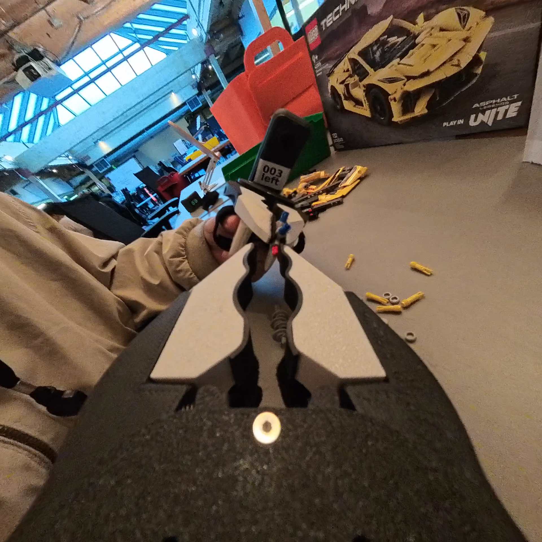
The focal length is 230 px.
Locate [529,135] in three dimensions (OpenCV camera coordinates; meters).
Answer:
(0.273, -0.143, 0.240)

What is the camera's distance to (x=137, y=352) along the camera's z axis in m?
0.070

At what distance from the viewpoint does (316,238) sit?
35.2 centimetres

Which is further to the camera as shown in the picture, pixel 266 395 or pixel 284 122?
pixel 284 122

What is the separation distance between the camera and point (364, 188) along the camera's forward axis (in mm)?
393

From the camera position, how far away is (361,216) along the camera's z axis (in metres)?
0.335

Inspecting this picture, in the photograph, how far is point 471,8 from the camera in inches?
10.78

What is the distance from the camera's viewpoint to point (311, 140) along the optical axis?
1.893 ft

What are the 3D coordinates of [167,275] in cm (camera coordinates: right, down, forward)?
(-15.6, 0.6, 34.2)

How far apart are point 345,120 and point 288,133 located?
1.221 ft

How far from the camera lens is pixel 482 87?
1.004 ft

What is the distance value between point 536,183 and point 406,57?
11.17 inches

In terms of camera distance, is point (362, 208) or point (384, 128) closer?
point (362, 208)

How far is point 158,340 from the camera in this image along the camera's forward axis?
0.074 m

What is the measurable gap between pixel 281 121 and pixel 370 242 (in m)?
0.173

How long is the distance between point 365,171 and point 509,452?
41.4 centimetres

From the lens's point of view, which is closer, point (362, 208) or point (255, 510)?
point (255, 510)

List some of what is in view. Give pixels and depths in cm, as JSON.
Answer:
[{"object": "red carrier", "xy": [273, 96], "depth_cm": 69.8}]
